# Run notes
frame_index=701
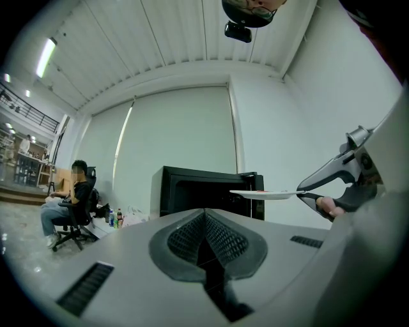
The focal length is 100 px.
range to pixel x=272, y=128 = 0.923 metres.
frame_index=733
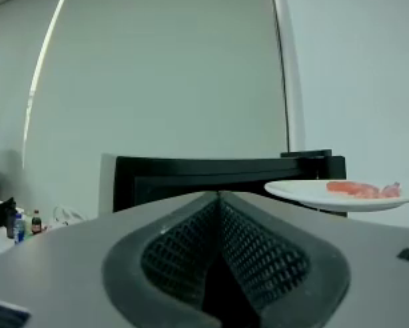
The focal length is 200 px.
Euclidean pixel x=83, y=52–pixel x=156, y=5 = 0.648 metres.
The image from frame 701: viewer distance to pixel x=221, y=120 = 1.234 metres.
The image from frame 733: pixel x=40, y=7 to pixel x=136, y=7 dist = 1.205 metres.
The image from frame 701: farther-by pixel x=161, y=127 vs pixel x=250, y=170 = 0.441 metres.
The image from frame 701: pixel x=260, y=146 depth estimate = 0.890 metres.
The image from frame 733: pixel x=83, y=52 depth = 1.196 metres.
